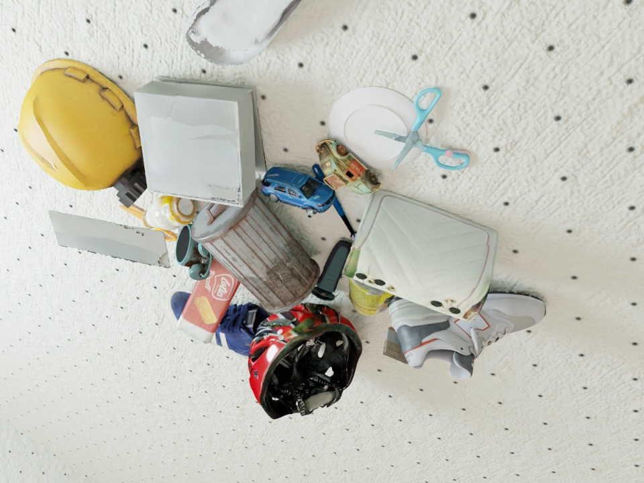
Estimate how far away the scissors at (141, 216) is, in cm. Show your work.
Edges: (122, 205), (171, 241)
Real span parallel to the image plane ≈ 11.6 cm
Span in pixels = sqrt((171 - 122)^2 + (241 - 205)^2) = 61 px
Focal length ≈ 620 px
Depth = focal length * real span / span in pixels = 620 * 11.6 / 61 = 117.9 cm
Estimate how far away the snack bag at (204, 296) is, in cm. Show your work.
Edges: (225, 268), (190, 336)
Real span parallel to the image plane ≈ 14.6 cm
Span in pixels = sqrt((225 - 190)^2 + (336 - 268)^2) = 76 px
Depth = focal length * real span / span in pixels = 620 * 14.6 / 76 = 119.1 cm
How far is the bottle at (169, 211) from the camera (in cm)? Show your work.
Edges: (146, 209), (194, 217)
Real span parallel to the image plane ≈ 8.7 cm
Span in pixels = sqrt((194 - 146)^2 + (217 - 209)^2) = 49 px
Depth = focal length * real span / span in pixels = 620 * 8.7 / 49 = 110.1 cm
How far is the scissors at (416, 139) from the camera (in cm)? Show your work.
Edges: (421, 90), (456, 170)
Real span parallel to the image plane ≈ 11.5 cm
Span in pixels = sqrt((456 - 421)^2 + (170 - 90)^2) = 87 px
Depth = focal length * real span / span in pixels = 620 * 11.5 / 87 = 82.0 cm
